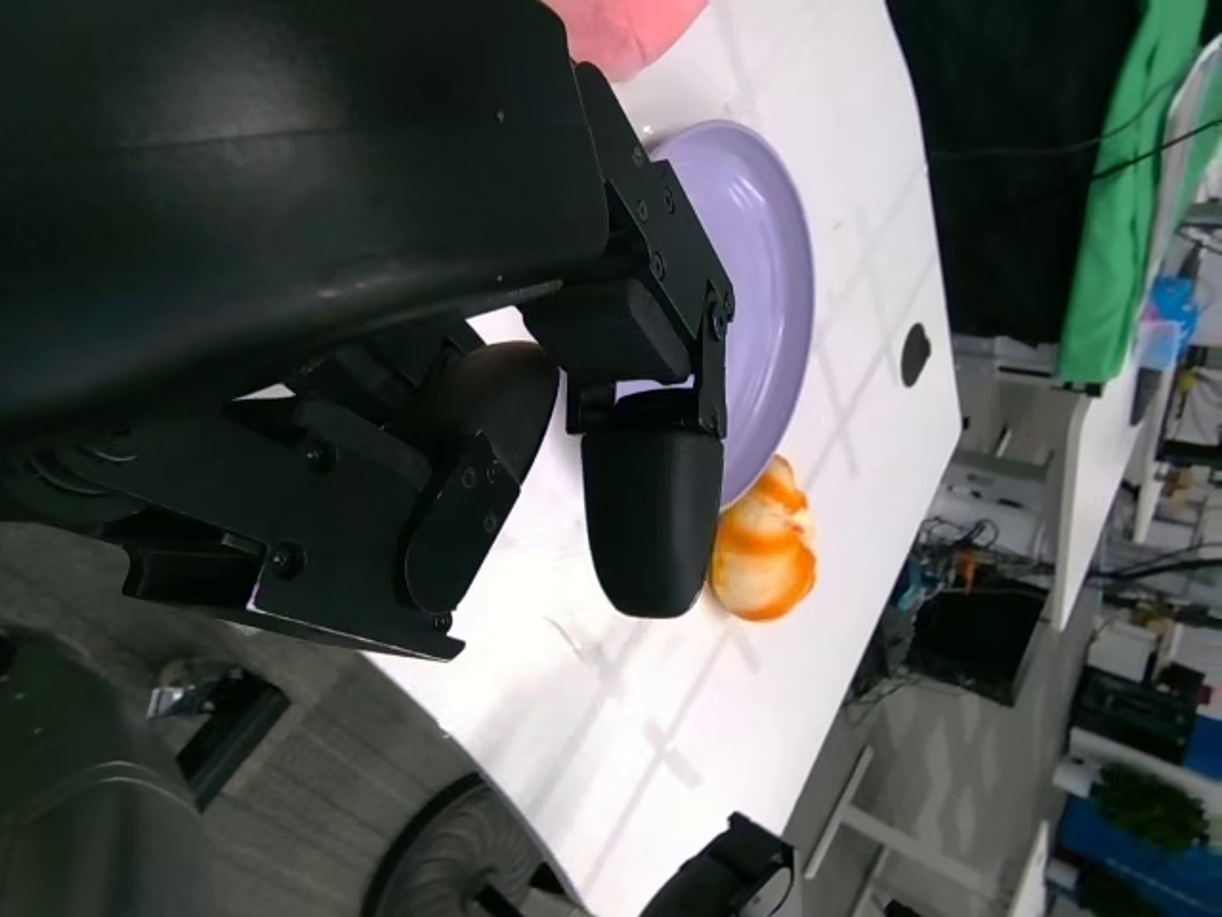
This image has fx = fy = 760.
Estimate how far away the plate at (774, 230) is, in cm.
44.3
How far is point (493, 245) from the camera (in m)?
0.081
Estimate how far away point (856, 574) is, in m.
0.693
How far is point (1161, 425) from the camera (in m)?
2.501
